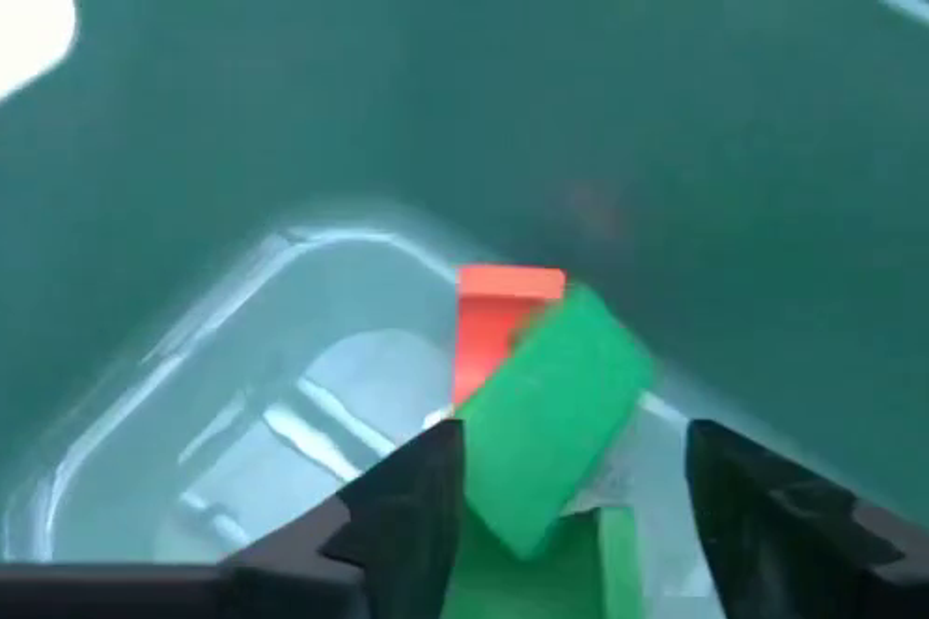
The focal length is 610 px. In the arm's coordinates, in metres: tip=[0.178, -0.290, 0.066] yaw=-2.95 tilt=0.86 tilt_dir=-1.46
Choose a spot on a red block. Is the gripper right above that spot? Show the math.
Red block: pixel (506, 327)
Spot straight below the gripper: (562, 467)
Gap right in the picture ≈ -0.011 m
Gap up in the picture ≈ 0.038 m
Picture right, in the arm's axes = (cos(yaw), sin(yaw)) = (cos(-2.95), sin(-2.95)) = (-0.982, -0.190)
Picture up, in the arm's axes = (-sin(yaw), cos(yaw)) = (0.190, -0.982)
Move = gap right × picture right + gap up × picture up = -0.011 × (-0.982, -0.190) + 0.038 × (0.190, -0.982) = (0.018, -0.035) m
Goal = tip + move = (0.178, -0.290) + (0.018, -0.035) = (0.196, -0.325) m
Distance to move = √(0.018² + (-0.035)²) = 0.039 m
Lined up (within 0.02 m)? 0.039 ≥ 0.02, so no
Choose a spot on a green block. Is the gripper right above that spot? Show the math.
Green block: pixel (553, 420)
Spot straight below the gripper: (562, 467)
Gap right in the picture ≈ -0.002 m
Gap up in the picture ≈ 0.010 m
Picture right, in the arm's axes = (cos(yaw), sin(yaw)) = (cos(-2.95), sin(-2.95)) = (-0.982, -0.190)
Picture up, in the arm's axes = (-sin(yaw), cos(yaw)) = (0.190, -0.982)
Move = gap right × picture right + gap up × picture up = -0.002 × (-0.982, -0.190) + 0.010 × (0.190, -0.982) = (0.004, -0.009) m
Goal = tip + move = (0.178, -0.290) + (0.004, -0.009) = (0.182, -0.299) m
Distance to move = √(0.004² + (-0.009)²) = 0.010 m
Lined up (within 0.02 m)? 0.010 < 0.02, so yes
